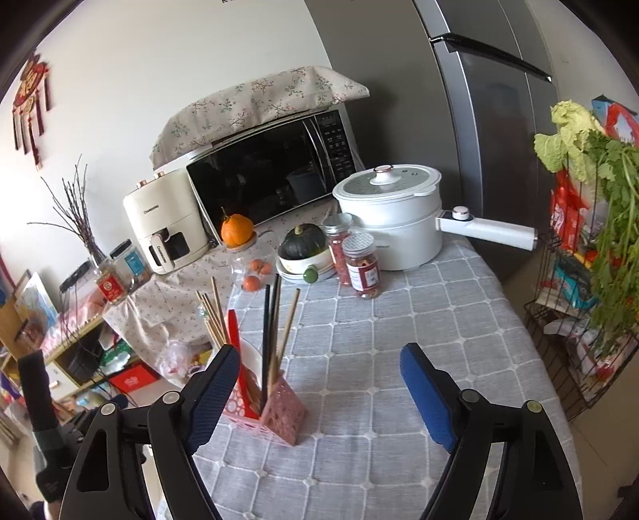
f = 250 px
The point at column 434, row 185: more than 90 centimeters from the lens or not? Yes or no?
No.
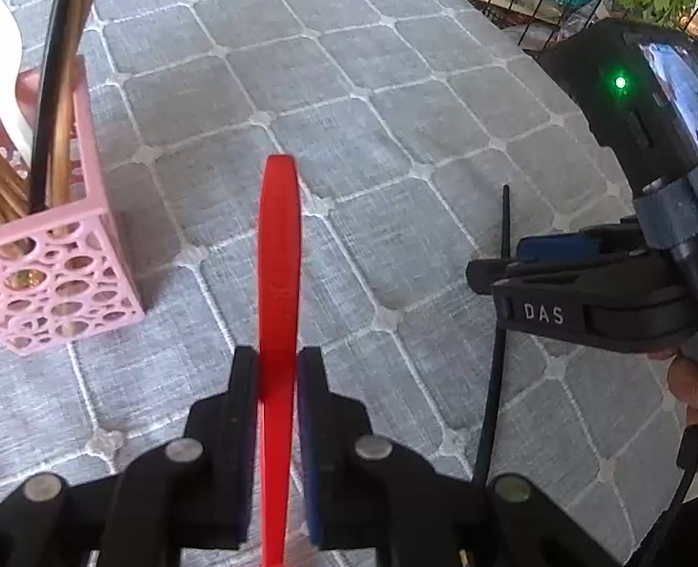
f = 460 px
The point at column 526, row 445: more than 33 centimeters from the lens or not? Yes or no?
No.
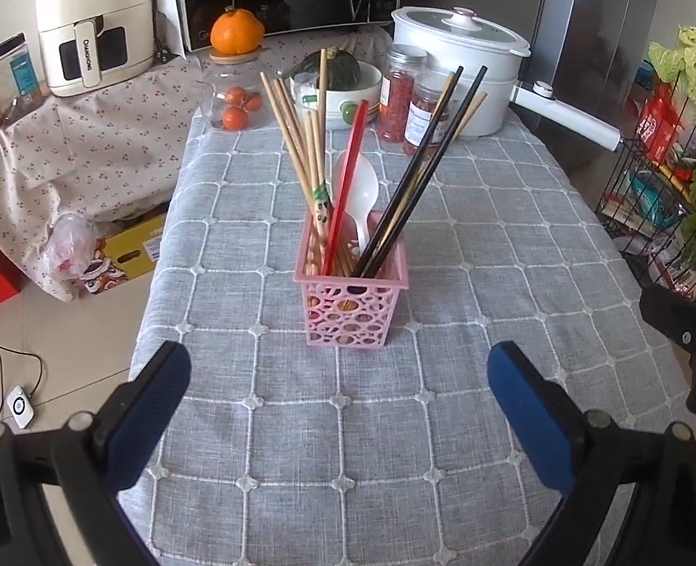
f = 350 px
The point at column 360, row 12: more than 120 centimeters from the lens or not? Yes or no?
No.
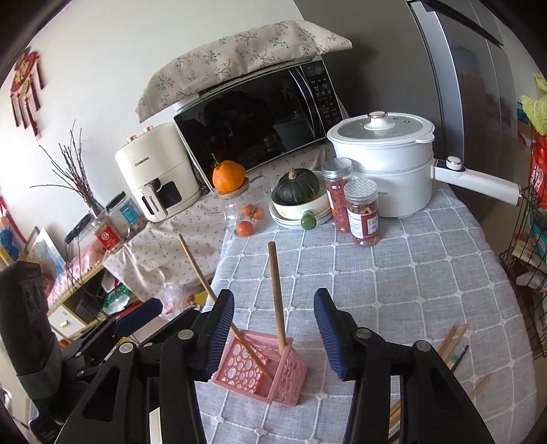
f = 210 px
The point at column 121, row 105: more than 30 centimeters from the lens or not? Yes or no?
Yes.
